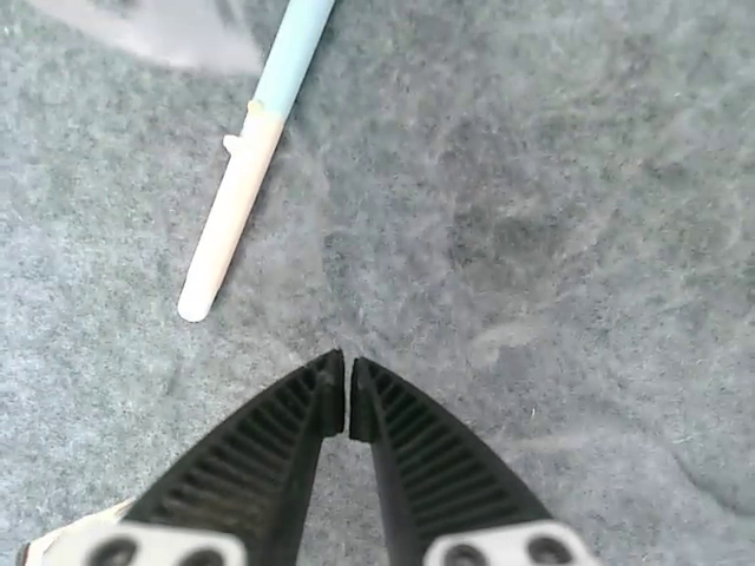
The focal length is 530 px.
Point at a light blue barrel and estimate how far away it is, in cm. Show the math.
Position in the image: (291, 59)
Endpoints: (273, 46), (310, 60)
Size in pixels = √((310 − 273)² + (60 − 46)²) = 40 px
Physical size ≈ 1.2 cm
Distance from the camera = focal length × physical size ÷ size in pixels = 530 × 1.2 ÷ 40 = 15.9 cm
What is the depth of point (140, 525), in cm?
7.6
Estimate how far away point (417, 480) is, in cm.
9.2
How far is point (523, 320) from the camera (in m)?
0.188
